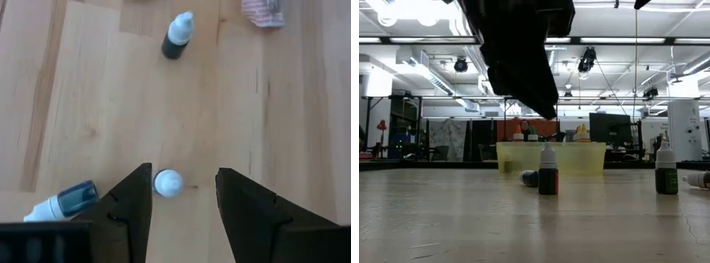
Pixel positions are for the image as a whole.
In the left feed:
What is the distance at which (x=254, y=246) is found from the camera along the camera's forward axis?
73 millimetres

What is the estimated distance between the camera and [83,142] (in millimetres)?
176

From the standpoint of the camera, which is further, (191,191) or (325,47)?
(325,47)

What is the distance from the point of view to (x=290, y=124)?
0.222 m

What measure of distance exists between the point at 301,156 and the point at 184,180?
0.113m

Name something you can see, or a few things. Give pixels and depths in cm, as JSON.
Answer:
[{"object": "loose bottles", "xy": [178, 35], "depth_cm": 17.4}]

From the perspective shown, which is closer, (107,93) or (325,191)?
(107,93)

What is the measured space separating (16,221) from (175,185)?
113mm

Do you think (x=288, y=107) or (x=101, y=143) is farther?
(x=288, y=107)

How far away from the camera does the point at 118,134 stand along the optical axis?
0.601ft

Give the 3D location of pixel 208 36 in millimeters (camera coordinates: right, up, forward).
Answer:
(29, 87, 217)

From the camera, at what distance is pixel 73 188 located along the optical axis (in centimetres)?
15.7

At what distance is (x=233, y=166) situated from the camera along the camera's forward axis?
202mm

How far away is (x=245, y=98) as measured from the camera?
0.706 feet

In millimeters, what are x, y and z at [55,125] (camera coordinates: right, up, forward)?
(-90, 5, 173)

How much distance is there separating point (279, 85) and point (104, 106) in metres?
0.161

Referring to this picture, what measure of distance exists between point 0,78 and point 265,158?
221mm

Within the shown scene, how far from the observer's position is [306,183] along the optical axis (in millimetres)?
216
